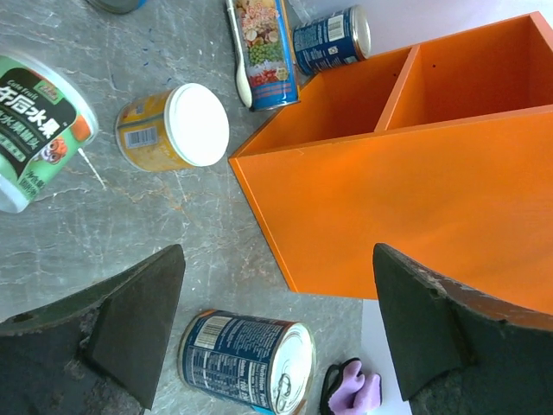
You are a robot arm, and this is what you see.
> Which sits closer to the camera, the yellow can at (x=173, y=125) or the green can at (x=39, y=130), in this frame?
The green can.
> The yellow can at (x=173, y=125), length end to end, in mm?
Approx. 95 mm.
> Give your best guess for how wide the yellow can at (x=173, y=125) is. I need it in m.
Approx. 0.061 m.
